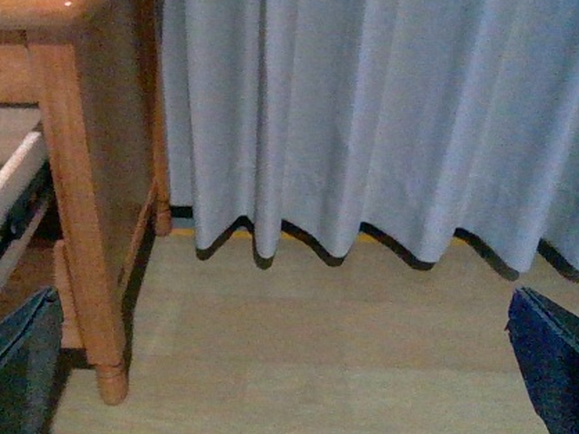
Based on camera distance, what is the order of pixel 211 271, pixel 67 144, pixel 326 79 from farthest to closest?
pixel 211 271 → pixel 326 79 → pixel 67 144

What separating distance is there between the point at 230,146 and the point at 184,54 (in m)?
0.156

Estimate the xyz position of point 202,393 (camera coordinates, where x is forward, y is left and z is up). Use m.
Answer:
(0.734, 0.115, -0.232)

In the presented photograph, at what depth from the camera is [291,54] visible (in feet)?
2.453

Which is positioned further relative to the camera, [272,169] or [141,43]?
[272,169]

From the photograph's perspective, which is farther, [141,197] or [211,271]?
[211,271]

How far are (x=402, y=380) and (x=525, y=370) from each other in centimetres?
71.5

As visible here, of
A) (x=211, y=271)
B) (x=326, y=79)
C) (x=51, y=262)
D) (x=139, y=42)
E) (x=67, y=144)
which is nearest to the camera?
(x=67, y=144)

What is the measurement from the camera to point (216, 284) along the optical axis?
2.983 feet

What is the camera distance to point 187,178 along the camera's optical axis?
0.931 meters

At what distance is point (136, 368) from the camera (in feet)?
2.485

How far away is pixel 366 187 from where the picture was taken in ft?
2.986

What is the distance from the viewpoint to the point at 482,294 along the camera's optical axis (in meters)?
0.934

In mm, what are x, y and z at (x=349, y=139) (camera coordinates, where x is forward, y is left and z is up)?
(812, -86, 114)

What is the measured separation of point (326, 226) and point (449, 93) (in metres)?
0.294

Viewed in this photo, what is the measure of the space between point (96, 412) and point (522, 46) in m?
0.755

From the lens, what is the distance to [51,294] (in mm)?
93

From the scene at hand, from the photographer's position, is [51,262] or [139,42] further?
[139,42]

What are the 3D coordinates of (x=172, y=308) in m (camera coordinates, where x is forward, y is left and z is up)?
(0.859, 0.184, -0.143)

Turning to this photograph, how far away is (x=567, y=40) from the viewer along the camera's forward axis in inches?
29.55

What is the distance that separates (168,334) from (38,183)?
0.404 m

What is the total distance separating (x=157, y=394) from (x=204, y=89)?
418 mm

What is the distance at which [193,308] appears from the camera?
863 millimetres
